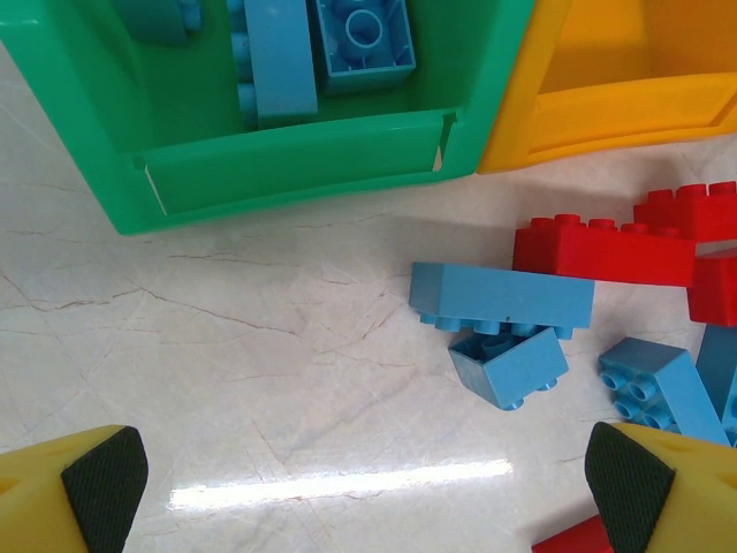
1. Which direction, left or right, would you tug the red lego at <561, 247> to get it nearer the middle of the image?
Left.
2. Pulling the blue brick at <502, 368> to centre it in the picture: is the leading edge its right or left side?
Left.
